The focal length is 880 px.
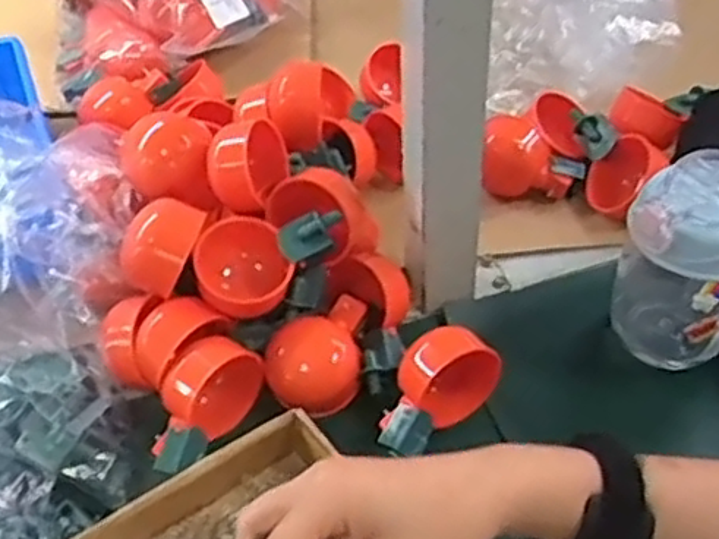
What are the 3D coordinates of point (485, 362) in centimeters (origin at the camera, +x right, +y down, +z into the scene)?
(7.8, 5.8, 54.8)

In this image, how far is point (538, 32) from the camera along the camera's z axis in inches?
31.30

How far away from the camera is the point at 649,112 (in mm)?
723

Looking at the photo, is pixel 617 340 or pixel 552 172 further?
pixel 552 172

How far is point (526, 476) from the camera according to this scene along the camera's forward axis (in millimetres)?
402

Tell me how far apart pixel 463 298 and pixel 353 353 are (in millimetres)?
100

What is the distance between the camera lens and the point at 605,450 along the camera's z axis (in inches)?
16.84

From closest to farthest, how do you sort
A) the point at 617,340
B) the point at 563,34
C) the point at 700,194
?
the point at 700,194, the point at 617,340, the point at 563,34

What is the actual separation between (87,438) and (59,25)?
50.5 centimetres

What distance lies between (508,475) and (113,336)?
278mm

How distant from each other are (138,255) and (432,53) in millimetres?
223

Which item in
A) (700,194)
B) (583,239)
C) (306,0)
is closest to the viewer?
(700,194)

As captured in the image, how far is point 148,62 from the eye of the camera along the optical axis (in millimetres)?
793

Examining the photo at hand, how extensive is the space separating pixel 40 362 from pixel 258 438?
18.5 centimetres

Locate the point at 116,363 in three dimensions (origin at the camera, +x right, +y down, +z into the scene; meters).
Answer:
(-0.154, 0.060, 0.566)

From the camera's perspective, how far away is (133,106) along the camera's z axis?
776 millimetres

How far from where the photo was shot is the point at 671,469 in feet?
1.378

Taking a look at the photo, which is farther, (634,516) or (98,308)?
(98,308)

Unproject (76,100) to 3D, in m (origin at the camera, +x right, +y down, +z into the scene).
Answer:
(-0.258, -0.155, 0.816)

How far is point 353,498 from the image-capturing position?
0.386 meters

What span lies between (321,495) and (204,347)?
0.636ft

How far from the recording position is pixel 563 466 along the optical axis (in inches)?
16.11
